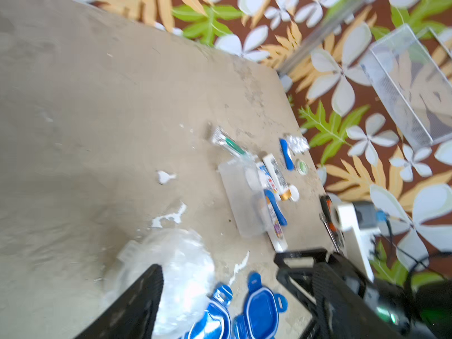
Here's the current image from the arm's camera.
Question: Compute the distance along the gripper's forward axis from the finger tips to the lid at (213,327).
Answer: 10.0 cm

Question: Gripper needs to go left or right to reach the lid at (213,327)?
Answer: left

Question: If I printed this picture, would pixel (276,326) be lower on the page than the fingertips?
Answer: yes

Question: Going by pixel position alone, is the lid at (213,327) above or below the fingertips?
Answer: below

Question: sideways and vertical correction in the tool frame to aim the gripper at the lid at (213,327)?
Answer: left by 4.4 cm, down by 26.3 cm

